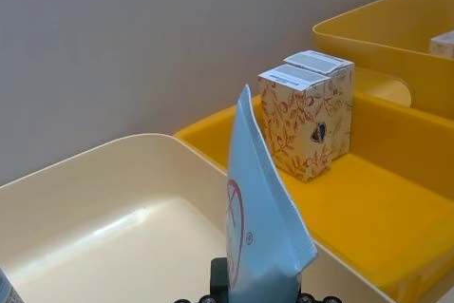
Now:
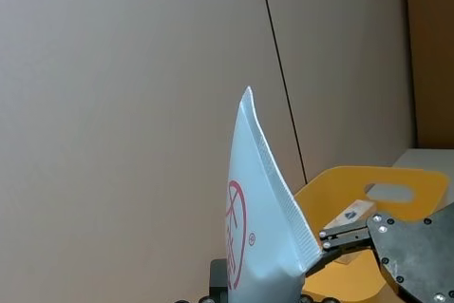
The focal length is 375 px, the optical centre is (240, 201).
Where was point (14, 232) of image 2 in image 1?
out of view
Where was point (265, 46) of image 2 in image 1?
out of view
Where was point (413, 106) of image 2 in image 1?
out of view
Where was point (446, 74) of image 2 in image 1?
out of view
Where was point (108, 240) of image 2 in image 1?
out of view
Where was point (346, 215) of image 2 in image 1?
out of view
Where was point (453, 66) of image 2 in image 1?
out of view
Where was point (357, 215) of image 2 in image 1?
out of view
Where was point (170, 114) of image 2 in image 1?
out of view
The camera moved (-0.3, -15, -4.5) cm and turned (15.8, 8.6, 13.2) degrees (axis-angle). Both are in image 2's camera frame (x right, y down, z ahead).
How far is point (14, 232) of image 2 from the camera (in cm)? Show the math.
In image 1: out of view, so can't triangulate
Depth ≈ 31.1 cm
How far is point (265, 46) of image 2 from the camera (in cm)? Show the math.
In image 1: out of view, so can't triangulate
Depth ≈ 50.6 cm
